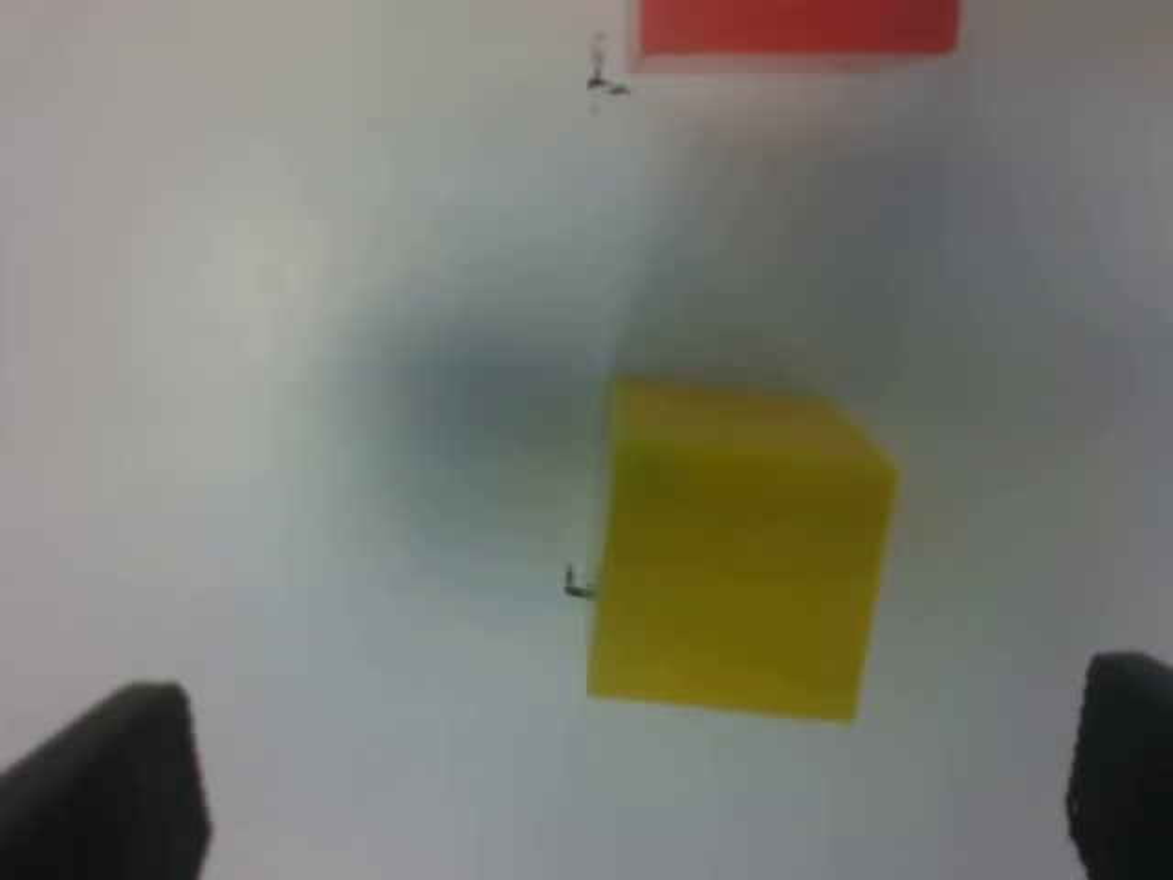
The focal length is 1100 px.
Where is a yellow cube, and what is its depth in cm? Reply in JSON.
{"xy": [734, 545], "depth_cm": 15.3}
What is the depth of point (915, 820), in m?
0.205
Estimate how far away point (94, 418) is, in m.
0.189
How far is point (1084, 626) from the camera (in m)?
0.196
